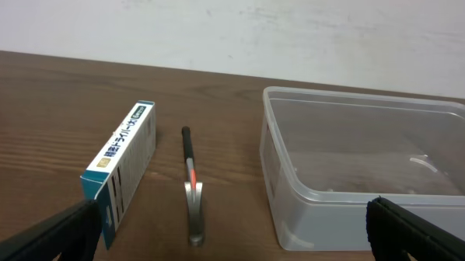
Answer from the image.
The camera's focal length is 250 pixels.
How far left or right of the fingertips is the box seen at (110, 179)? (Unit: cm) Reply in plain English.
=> The left/right displacement of the box seen at (110, 179) relative to the tool tip is 10.9 cm to the left.
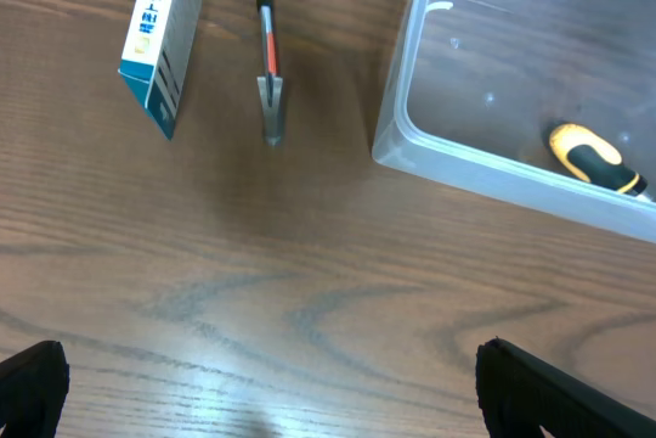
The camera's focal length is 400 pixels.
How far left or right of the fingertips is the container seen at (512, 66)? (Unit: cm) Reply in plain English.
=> The left/right displacement of the container seen at (512, 66) relative to the tool tip is 19.3 cm to the right.
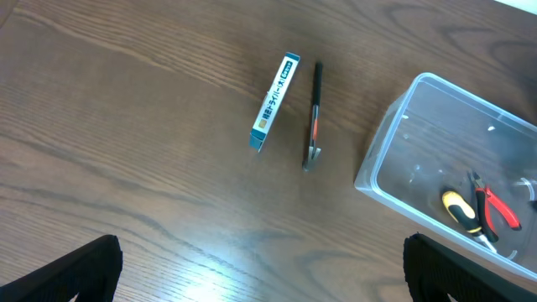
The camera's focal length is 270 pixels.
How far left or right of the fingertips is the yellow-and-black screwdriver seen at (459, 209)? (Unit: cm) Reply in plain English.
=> The left/right displacement of the yellow-and-black screwdriver seen at (459, 209) relative to the tool tip is 28.7 cm to the right.
